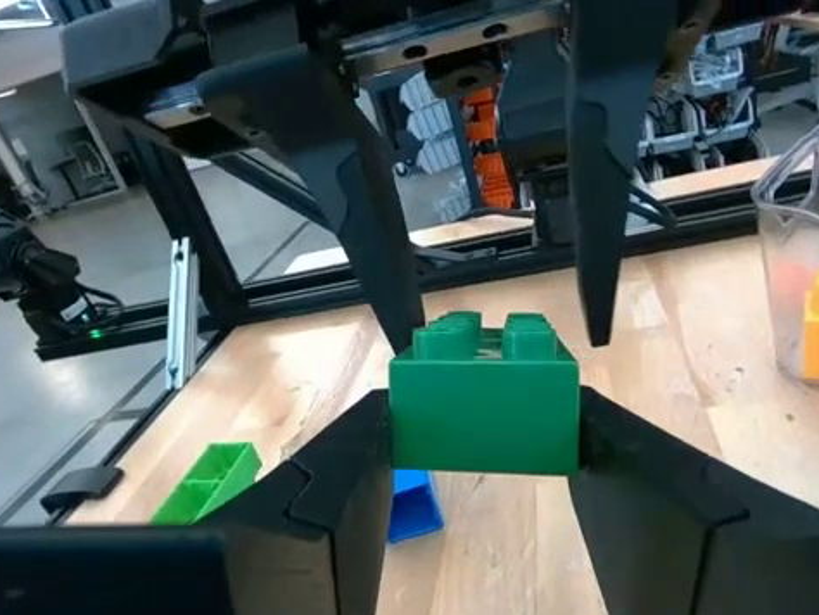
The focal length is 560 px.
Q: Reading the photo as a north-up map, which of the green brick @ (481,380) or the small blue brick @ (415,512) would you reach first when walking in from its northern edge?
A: the green brick
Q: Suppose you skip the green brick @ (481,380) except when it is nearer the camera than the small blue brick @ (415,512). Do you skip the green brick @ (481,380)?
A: no
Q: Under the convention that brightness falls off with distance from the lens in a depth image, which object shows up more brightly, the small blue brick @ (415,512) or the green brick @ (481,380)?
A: the green brick
